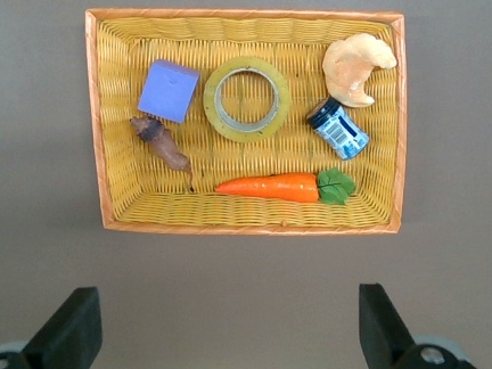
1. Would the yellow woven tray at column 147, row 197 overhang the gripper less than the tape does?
no
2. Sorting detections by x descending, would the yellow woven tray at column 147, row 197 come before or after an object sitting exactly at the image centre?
after
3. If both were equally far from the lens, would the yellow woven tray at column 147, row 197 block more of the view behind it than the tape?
yes
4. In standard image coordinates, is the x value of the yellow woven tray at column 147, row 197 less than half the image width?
yes
